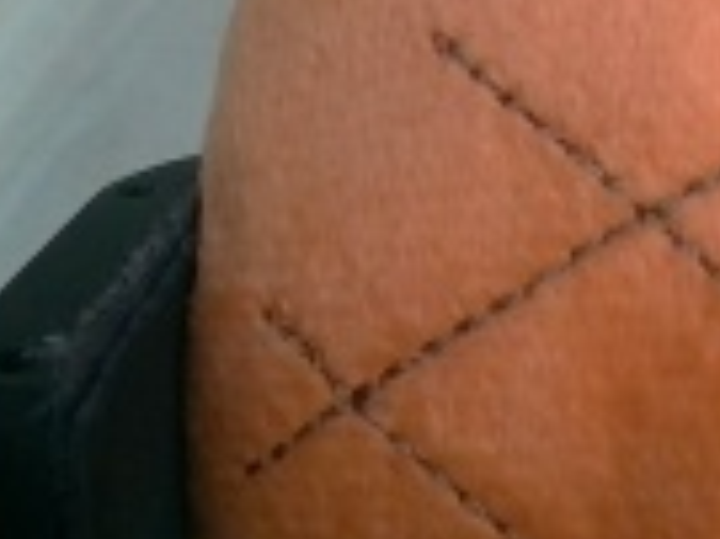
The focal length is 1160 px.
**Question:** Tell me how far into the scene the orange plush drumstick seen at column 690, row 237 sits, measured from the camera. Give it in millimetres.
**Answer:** 67 mm.

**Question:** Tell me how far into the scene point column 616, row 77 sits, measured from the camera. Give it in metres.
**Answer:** 0.068 m.

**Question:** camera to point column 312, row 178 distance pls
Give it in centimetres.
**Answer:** 7.5 cm.

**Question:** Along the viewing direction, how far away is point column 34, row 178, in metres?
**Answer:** 0.223 m.

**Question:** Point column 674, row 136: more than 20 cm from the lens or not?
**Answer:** No.

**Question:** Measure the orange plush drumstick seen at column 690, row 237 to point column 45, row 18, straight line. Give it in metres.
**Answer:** 0.183 m.

